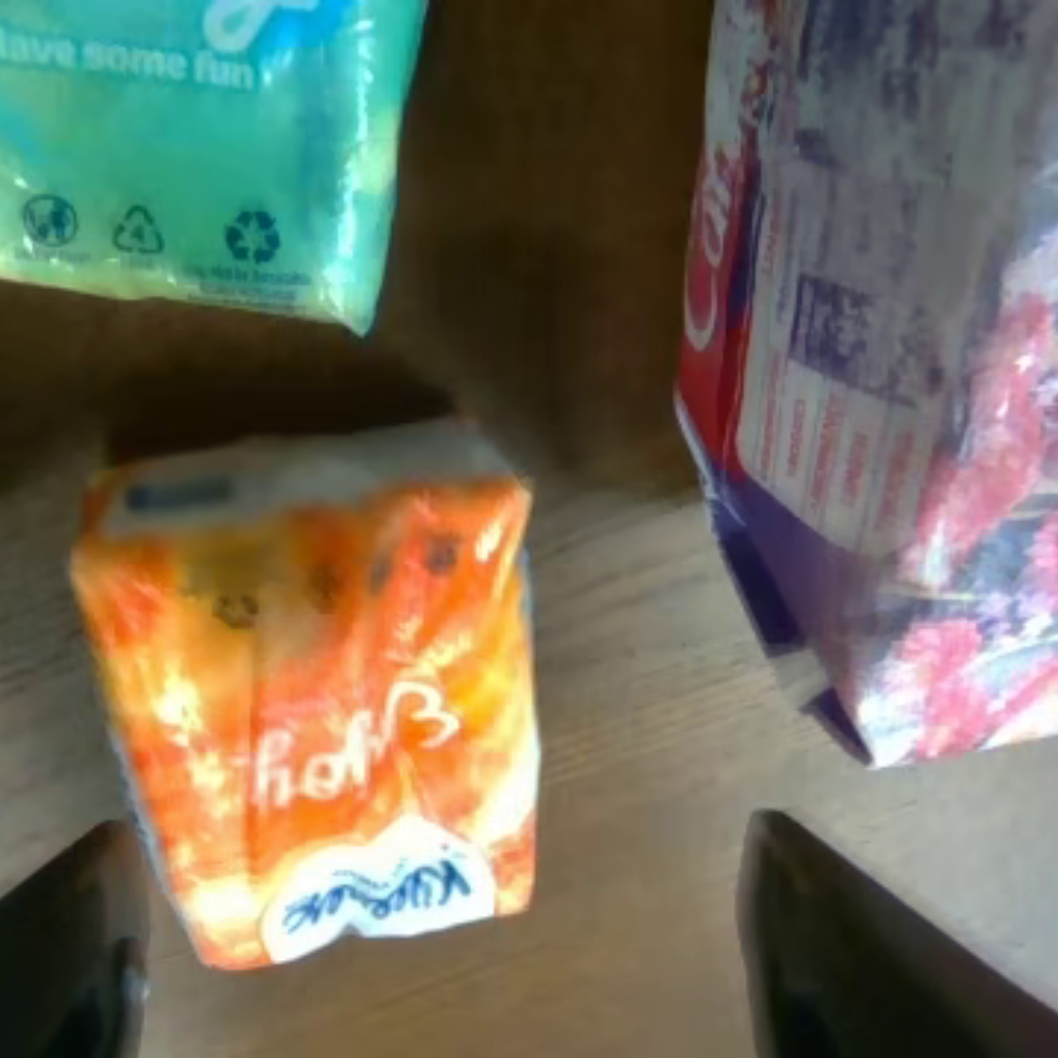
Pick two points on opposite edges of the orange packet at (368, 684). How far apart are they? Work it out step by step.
Real size ≈ 5.2 cm
Edges: (111, 730), (531, 655)
Size in the image = √((531 − 111)² + (730 − 655)²) = 427 px
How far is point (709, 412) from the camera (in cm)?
11.5
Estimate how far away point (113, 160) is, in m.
0.080
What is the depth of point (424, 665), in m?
0.116
